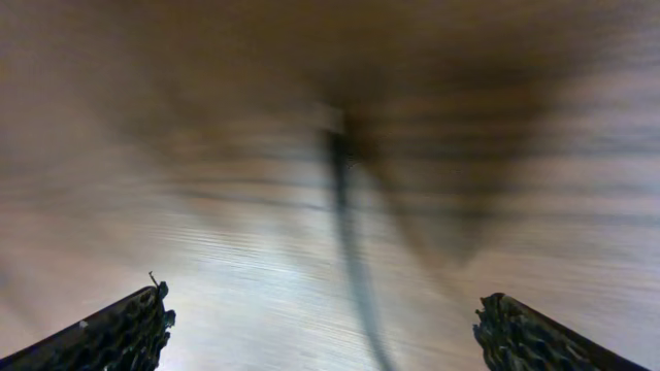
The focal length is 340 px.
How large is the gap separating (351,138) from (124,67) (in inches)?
4.06

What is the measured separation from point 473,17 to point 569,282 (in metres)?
0.08

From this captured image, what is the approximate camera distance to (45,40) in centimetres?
15.4

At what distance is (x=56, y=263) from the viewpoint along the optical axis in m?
0.34

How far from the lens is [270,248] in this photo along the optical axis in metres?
0.15

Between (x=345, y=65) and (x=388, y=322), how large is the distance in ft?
0.35

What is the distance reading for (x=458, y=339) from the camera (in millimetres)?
128

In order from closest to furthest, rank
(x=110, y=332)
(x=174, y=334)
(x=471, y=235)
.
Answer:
(x=110, y=332), (x=471, y=235), (x=174, y=334)

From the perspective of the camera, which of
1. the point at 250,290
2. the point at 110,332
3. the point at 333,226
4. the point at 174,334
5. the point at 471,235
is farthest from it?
the point at 174,334

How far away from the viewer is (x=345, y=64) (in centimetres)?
9.3

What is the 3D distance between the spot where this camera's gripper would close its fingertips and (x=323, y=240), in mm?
42

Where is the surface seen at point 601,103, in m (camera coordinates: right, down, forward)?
(0.059, -0.018, 0.072)

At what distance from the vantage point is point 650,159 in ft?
0.24

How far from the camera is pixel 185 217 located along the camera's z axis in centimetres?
17.5

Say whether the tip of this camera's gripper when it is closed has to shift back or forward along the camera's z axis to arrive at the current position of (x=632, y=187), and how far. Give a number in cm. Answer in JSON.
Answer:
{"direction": "back", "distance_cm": 1.8}

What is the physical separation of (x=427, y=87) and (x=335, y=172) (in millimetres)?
42

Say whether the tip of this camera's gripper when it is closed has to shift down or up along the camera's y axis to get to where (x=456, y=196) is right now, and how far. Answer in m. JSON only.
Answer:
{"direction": "up", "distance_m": 0.031}

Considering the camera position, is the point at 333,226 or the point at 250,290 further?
the point at 250,290

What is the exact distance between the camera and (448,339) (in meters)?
0.13

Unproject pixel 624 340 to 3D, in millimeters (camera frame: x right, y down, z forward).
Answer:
(87, 46, 97)

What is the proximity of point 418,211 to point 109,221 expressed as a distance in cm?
21.0

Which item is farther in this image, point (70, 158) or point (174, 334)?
point (174, 334)

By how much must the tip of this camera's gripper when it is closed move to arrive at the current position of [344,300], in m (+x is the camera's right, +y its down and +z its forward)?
(0.008, 0.017, 0.054)

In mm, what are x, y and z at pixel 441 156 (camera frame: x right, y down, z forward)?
(32, -8, 94)

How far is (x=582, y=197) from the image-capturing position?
83 millimetres

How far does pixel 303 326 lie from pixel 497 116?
5.58 inches

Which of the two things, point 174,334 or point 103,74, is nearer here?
point 103,74
